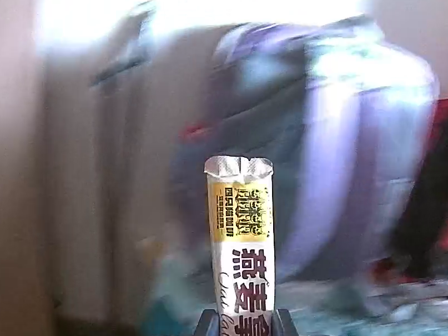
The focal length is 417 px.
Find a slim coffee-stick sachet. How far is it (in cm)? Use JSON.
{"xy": [242, 251], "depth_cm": 15.2}
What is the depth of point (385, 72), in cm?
51.0
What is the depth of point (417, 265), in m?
0.711
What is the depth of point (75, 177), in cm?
74.5
